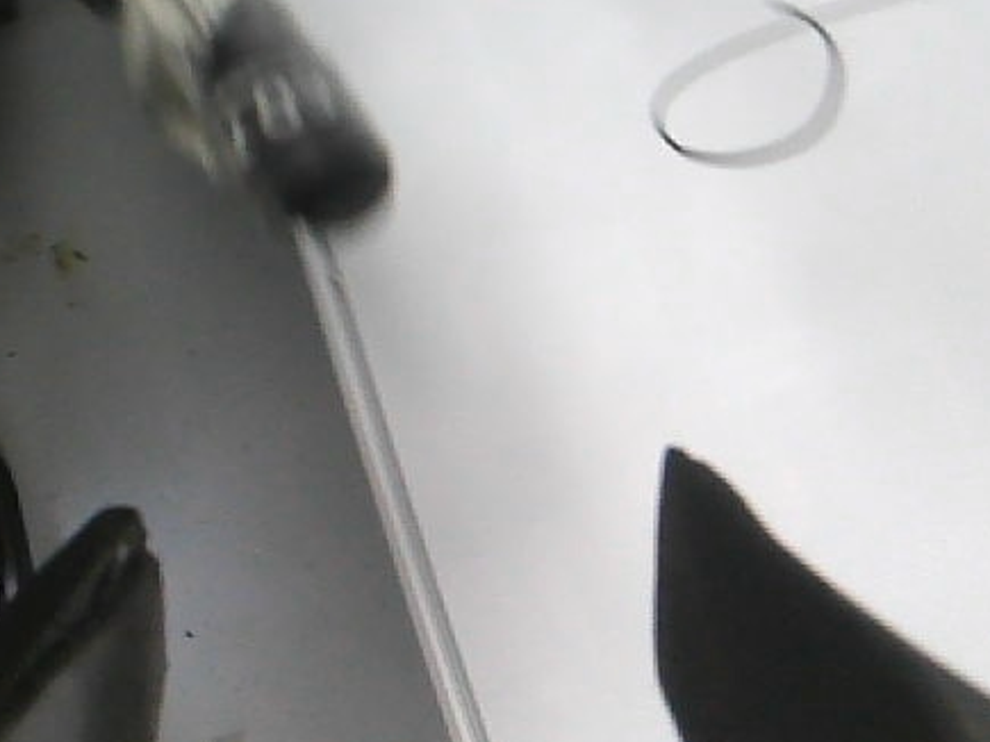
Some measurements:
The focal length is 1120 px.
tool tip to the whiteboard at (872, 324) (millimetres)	235
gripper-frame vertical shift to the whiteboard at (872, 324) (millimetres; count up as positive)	-51
